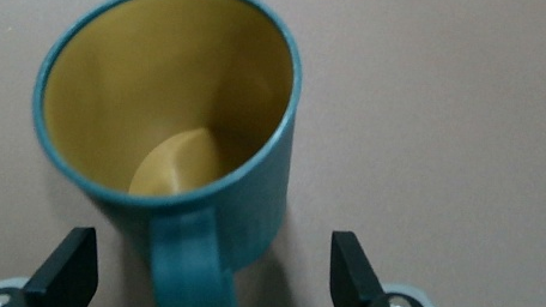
Operator: Fingertips: closer than 3 cm to the loop handle at 193,287? Yes or no?
Robot: no
